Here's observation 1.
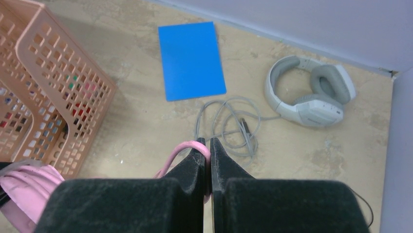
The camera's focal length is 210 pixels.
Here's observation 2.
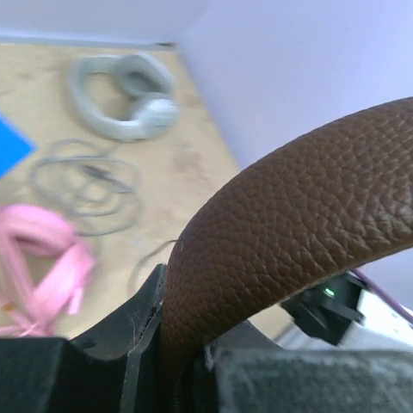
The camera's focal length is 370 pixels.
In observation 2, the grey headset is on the left.
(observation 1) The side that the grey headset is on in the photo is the right.
